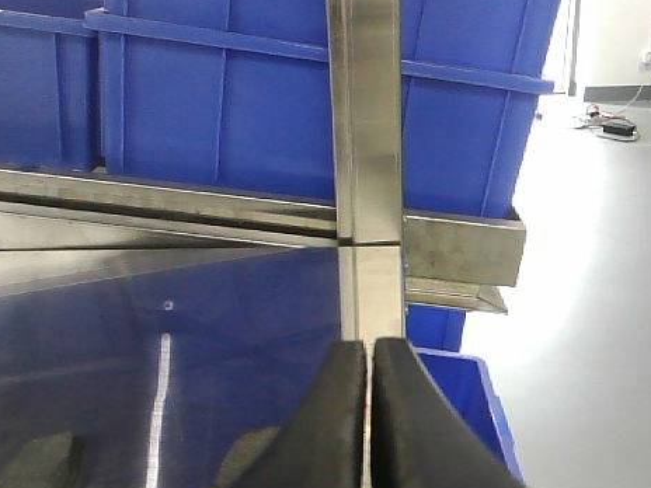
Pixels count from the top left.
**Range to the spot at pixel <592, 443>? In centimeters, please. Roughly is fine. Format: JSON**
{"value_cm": 190}

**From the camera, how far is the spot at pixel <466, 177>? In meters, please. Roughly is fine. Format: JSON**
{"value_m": 0.73}

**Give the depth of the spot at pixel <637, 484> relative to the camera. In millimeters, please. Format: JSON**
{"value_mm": 1748}

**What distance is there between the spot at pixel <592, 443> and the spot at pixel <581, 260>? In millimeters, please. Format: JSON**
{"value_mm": 1227}

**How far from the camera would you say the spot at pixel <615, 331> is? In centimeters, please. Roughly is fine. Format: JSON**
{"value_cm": 242}

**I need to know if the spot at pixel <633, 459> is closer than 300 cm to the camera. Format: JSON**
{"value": true}

